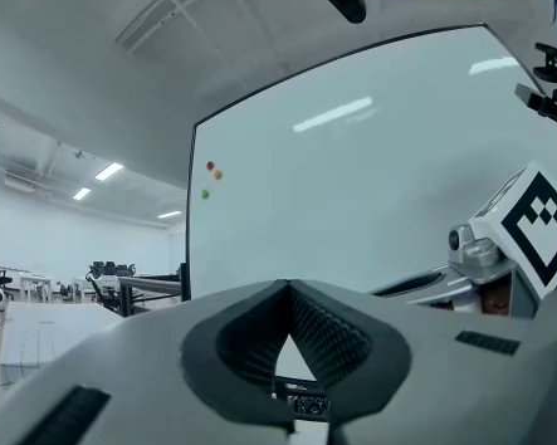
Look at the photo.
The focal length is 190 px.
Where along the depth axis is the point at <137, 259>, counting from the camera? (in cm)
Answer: 546.9 cm.
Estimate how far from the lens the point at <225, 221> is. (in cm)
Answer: 56.3 cm.
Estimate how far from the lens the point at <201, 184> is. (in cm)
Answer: 63.5 cm.
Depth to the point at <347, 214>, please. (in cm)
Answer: 40.2 cm.
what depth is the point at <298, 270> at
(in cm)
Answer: 44.5 cm.
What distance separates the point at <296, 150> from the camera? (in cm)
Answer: 47.6 cm.
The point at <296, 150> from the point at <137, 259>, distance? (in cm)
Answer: 694.6 cm.
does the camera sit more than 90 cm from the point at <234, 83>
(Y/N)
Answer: Y.
